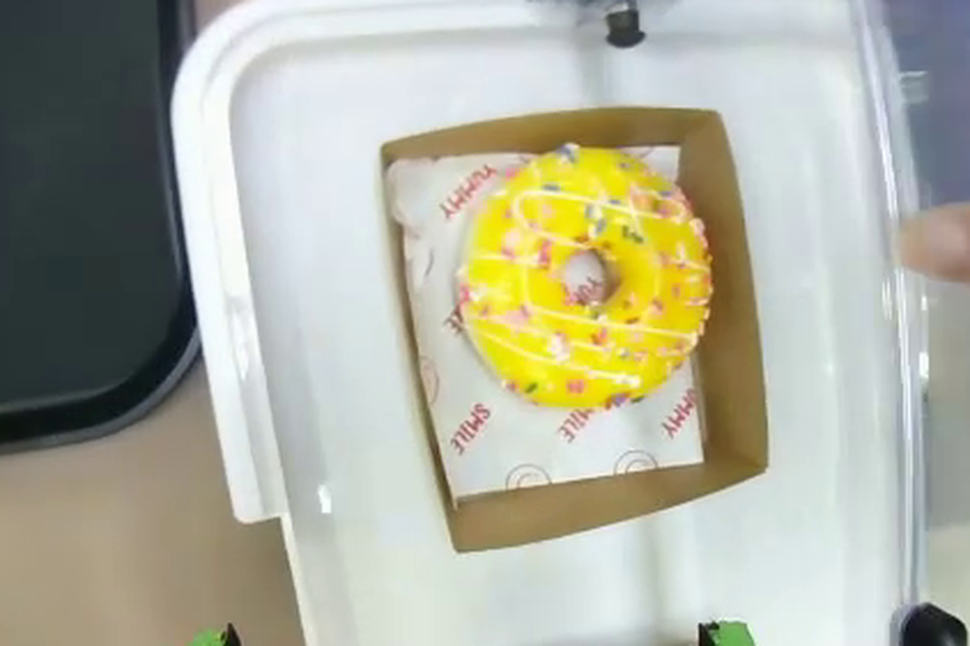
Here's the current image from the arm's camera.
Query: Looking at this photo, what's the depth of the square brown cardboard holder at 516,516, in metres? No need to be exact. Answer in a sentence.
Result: The depth of the square brown cardboard holder at 516,516 is 0.30 metres.
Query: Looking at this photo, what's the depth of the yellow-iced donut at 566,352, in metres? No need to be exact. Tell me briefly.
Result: The depth of the yellow-iced donut at 566,352 is 0.28 metres.
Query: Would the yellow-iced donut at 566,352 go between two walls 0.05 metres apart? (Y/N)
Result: N
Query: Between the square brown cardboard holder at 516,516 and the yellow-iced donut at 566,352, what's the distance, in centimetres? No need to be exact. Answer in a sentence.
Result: The segment joining the square brown cardboard holder at 516,516 and the yellow-iced donut at 566,352 has a length of 6 centimetres.
